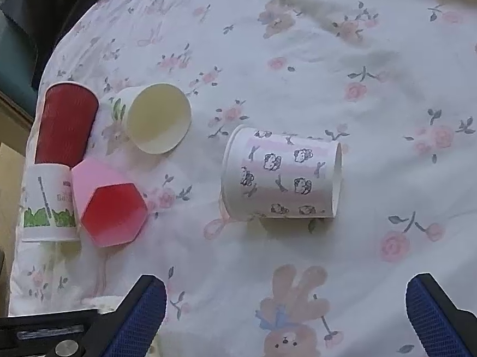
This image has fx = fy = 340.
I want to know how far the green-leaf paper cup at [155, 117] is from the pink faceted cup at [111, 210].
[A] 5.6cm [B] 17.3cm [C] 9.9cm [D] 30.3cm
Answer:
[C] 9.9cm
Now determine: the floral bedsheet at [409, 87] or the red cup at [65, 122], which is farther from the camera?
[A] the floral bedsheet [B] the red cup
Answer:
[B] the red cup
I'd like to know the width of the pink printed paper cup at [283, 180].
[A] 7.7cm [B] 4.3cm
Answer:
[A] 7.7cm
